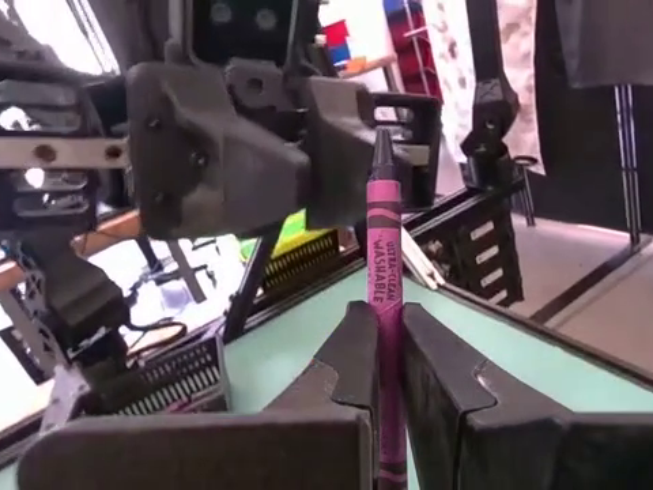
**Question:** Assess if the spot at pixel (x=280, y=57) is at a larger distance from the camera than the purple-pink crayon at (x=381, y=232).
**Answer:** Yes

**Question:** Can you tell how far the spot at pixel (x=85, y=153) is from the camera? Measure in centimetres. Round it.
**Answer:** Around 16 centimetres.

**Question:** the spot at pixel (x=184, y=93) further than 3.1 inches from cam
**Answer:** Yes

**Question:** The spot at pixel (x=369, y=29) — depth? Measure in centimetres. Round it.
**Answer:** About 328 centimetres from the camera.

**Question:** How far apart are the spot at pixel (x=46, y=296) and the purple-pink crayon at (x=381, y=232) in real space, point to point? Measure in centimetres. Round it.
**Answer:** That's roughly 44 centimetres.

